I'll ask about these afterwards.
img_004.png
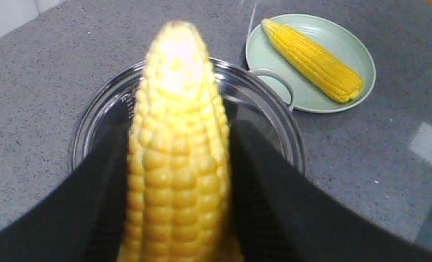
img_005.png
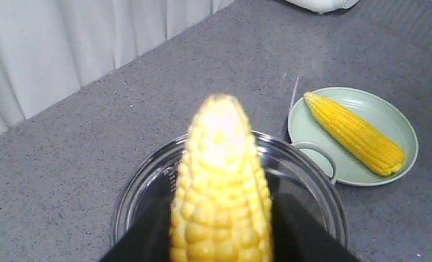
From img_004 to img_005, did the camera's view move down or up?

up

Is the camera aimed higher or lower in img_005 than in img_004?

higher

